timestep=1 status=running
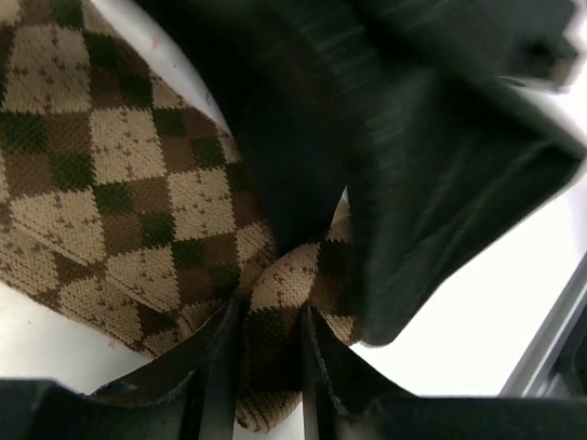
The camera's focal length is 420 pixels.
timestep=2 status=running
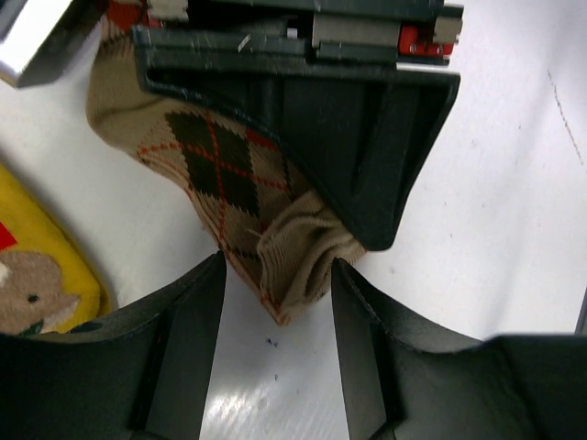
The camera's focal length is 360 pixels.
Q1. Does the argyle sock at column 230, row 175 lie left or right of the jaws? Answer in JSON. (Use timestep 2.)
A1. {"result": "left"}

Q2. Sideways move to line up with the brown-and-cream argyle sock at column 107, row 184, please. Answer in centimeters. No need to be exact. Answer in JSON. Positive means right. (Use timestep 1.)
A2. {"right_cm": -6}

